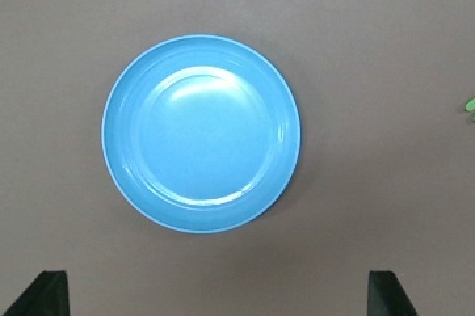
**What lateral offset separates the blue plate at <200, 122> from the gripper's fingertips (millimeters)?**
left 43 mm

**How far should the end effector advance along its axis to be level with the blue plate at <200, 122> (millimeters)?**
358 mm

